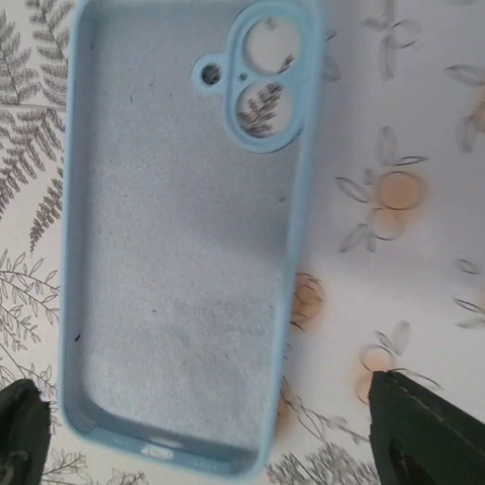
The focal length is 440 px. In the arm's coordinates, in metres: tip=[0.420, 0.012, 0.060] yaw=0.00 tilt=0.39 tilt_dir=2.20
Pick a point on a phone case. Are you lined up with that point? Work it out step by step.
Phone case: at (186, 197)
Where the gripper would land: (248, 331)
Offset right in the picture ≈ -0.020 m
Offset up in the picture ≈ 0.044 m
Picture right, in the arm's axes = (cos(yaw), sin(yaw)) = (cos(0.00), sin(0.00)) = (1.000, 0.000)
Picture up, in the arm's axes = (-sin(yaw), cos(yaw)) = (0.000, 1.000)
Move = offset right · picture right + offset up · picture up = -0.020 · (1.000, 0.000) + 0.044 · (0.000, 1.000) = (-0.020, 0.044) m
New position = tip + move = (0.420, 0.012) + (-0.020, 0.044) = (0.400, 0.056) m
Distance to move = √((-0.020)² + 0.044²) = 0.048 m
Lined up (within 0.02 m)? 0.048 ≥ 0.02, so no
